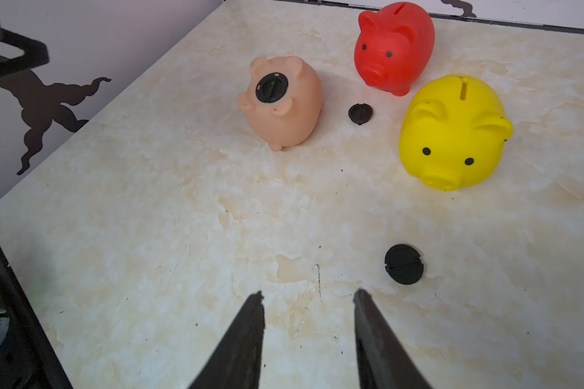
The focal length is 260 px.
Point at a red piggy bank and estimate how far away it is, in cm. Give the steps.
Position in the image: (394, 47)
Endpoints: (356, 43), (431, 52)
Size in the image = sqrt((431 - 356)^2 + (52 - 43)^2) = 76 px
Physical size: about 10.3 cm
Distance from the camera = focal length * physical size / size in the image = 260 * 10.3 / 76 = 35.2 cm
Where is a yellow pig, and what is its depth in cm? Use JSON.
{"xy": [458, 128], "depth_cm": 23.4}
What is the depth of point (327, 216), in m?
0.321
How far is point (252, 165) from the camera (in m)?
0.390
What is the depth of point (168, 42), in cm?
68.5
